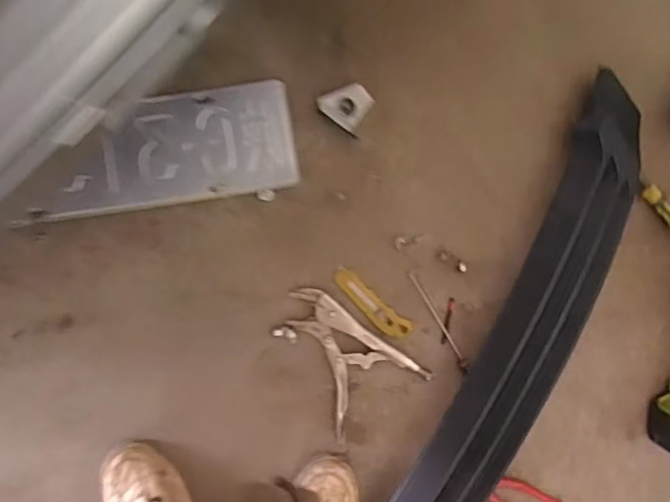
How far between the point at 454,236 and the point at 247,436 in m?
0.403

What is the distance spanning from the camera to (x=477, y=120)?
2.571 feet

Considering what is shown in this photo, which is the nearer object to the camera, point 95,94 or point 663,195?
point 95,94

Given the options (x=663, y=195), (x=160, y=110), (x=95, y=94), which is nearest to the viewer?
(x=95, y=94)

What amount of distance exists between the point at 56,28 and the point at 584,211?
672 millimetres

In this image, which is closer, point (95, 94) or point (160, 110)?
point (95, 94)

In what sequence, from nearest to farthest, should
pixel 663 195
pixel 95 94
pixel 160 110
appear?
1. pixel 95 94
2. pixel 160 110
3. pixel 663 195

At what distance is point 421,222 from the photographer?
0.783 meters

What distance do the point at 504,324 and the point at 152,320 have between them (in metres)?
0.474

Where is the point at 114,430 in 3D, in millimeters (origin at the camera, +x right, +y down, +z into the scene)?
(-299, 243, 764)

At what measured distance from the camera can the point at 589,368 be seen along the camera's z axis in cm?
84.4

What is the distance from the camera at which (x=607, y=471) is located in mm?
849

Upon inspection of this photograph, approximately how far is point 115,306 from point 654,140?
2.583 ft

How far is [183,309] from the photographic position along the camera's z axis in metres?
0.769

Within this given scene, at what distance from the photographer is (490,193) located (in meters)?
0.795

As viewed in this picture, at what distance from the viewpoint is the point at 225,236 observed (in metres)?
0.758

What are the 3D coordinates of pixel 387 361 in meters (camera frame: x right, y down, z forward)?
(0.073, 0.154, 0.785)

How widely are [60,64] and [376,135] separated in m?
0.526

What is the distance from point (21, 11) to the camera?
0.232 meters

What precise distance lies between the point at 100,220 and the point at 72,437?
0.292m

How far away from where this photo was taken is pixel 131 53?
13.17 inches

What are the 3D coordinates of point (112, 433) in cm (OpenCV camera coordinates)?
(-30.1, 24.8, 76.4)

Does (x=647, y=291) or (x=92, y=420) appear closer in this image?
(x=92, y=420)
